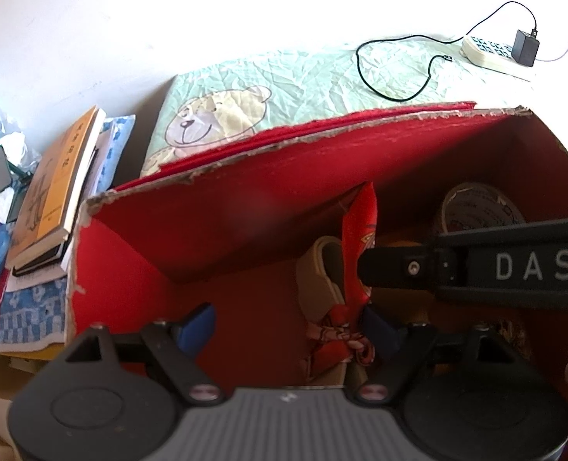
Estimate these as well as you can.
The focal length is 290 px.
Q: What distance is there between the spot at pixel (511, 377) and the spot at pixel (110, 212) (m)? Return JSON.
A: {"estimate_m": 0.189}
Q: Camera-to-spot at pixel (418, 178) range (m)? Return JSON.
A: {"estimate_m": 0.181}
Q: is the spot at pixel (223, 253) further away than 0.3 m from cam
Return JSON.
A: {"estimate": false}
Q: From where the camera is, is the spot at pixel (511, 377) the more distant one compared to the spot at pixel (369, 52)? Return JSON.
A: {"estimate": false}
